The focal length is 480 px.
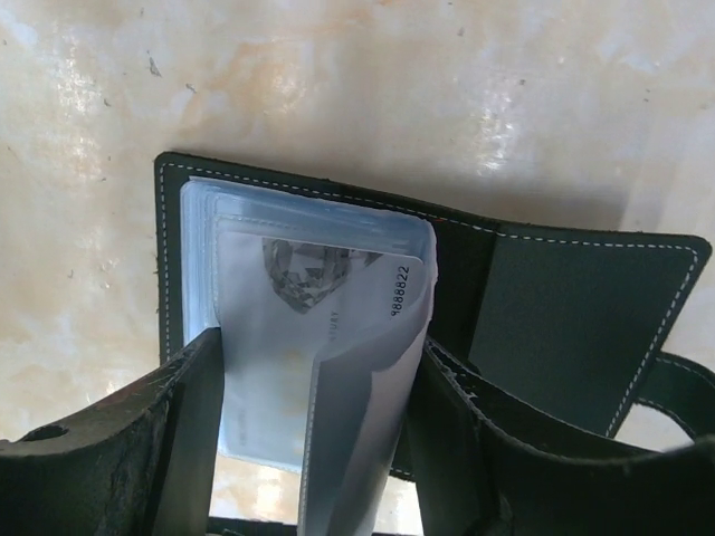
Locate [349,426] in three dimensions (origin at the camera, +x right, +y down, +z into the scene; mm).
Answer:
(-2, 35, 106)

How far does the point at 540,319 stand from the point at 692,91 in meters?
0.08

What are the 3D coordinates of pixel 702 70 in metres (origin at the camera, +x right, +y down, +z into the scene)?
(0.097, -0.056, 0.141)

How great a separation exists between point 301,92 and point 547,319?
0.10 m

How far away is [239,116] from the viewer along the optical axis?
14.1 cm

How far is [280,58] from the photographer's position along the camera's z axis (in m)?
0.14

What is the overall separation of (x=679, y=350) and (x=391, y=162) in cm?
12.5

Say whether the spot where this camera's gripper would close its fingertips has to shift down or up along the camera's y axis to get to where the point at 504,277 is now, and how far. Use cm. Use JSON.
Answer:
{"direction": "up", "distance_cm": 1.9}

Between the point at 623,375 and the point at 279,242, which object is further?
the point at 623,375

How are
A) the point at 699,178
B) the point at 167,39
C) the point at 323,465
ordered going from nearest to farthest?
1. the point at 323,465
2. the point at 167,39
3. the point at 699,178

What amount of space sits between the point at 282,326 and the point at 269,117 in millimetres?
61

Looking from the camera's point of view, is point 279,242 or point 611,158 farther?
point 611,158

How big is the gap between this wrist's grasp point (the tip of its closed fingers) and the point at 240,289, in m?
0.03

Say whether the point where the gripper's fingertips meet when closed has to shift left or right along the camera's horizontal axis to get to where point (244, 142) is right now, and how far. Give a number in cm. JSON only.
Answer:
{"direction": "left", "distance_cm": 2.2}

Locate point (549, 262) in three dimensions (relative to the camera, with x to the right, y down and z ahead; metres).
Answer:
(0.055, -0.001, 0.143)

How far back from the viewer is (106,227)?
152 mm

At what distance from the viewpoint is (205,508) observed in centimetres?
11.1

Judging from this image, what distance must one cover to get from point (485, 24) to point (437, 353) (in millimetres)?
91

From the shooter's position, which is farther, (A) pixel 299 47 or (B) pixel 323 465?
(A) pixel 299 47

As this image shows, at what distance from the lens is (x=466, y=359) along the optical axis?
0.521 feet

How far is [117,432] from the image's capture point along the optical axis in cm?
7.0

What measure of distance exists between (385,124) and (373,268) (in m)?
0.05

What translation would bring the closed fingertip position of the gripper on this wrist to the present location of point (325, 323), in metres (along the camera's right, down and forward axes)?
(0.004, -0.006, -0.015)

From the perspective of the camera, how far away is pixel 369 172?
0.488ft

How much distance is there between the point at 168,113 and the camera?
0.459 ft

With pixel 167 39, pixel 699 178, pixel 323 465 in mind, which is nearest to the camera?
pixel 323 465

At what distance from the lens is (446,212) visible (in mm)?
141
